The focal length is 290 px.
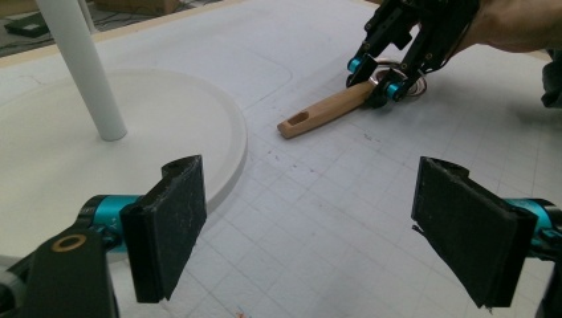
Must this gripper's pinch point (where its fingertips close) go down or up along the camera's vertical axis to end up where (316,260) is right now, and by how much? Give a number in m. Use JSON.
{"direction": "down", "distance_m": 0.056}

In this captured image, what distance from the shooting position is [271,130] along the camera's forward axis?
262 millimetres

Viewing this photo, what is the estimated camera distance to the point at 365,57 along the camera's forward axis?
0.297 meters

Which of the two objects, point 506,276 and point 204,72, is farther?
point 204,72

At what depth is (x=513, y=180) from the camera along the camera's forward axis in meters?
0.244

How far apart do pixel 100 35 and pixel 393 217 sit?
434 millimetres

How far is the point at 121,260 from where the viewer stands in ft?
0.537

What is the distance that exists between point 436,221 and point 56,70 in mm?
374

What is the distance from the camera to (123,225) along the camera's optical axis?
0.064 meters

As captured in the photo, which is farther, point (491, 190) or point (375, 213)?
point (491, 190)

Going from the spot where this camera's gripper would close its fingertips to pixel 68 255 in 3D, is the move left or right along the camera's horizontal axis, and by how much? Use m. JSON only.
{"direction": "left", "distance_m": 0.053}

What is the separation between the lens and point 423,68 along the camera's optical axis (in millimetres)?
269

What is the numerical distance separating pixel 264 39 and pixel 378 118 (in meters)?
0.213

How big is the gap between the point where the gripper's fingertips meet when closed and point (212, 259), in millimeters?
94

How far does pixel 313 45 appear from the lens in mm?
406

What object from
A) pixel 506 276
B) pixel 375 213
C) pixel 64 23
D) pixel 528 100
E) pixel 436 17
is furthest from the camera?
pixel 528 100

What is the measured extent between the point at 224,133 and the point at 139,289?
0.582 feet

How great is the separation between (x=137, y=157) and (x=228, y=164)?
2.63 inches

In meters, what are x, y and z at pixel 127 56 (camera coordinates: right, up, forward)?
(-0.180, 0.120, 0.337)

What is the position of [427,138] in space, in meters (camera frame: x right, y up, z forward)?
(0.142, 0.018, 0.275)

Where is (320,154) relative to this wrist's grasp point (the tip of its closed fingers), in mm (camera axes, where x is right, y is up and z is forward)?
(23, 9, 133)

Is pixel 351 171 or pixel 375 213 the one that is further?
pixel 351 171

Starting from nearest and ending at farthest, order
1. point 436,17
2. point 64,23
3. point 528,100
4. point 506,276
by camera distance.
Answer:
1. point 506,276
2. point 64,23
3. point 436,17
4. point 528,100

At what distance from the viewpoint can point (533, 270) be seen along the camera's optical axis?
0.185 metres

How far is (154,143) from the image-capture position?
0.722 feet

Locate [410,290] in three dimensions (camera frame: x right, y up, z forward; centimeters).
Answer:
(7.6, -7.8, 16.7)

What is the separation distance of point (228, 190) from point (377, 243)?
0.107 meters
